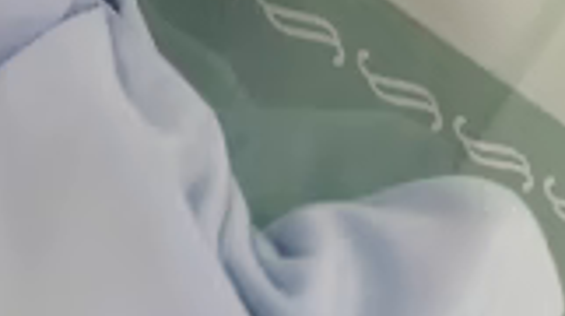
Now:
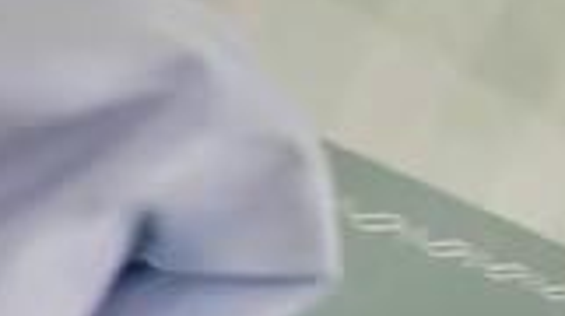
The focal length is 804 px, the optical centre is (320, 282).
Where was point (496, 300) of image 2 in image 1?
out of view
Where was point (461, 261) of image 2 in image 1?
out of view
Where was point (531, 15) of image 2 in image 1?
out of view
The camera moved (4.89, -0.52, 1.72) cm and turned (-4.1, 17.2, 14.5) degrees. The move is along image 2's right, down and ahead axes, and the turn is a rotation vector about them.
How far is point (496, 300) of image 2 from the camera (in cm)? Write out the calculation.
Match in image 1: out of view, so can't triangulate
Depth ≈ 33.7 cm
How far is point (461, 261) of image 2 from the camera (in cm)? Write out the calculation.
Match in image 1: out of view, so can't triangulate
Depth ≈ 32.1 cm
